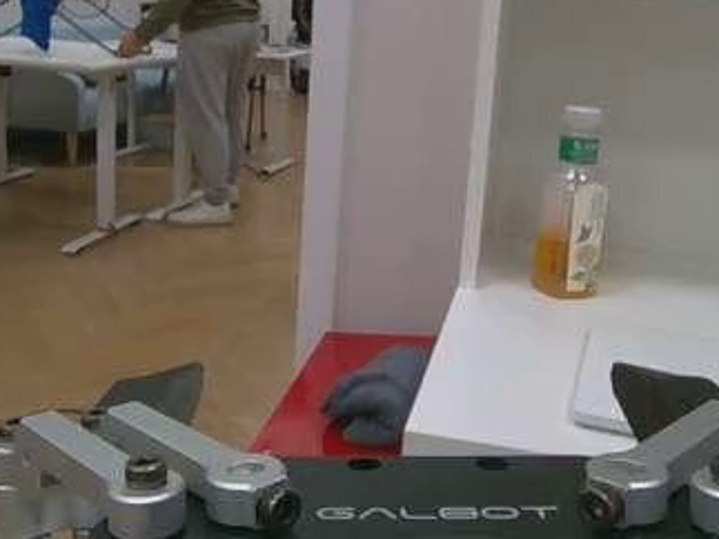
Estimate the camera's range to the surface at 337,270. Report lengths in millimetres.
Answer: Approximately 1244 millimetres
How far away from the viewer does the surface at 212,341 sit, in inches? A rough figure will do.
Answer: Approximately 105 inches
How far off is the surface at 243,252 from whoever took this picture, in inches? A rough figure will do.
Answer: Approximately 139 inches
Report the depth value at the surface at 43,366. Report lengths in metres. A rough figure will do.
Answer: Approximately 2.45 metres
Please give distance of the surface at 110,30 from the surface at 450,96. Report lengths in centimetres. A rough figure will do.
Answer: Approximately 332 centimetres
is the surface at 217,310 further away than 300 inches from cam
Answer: No
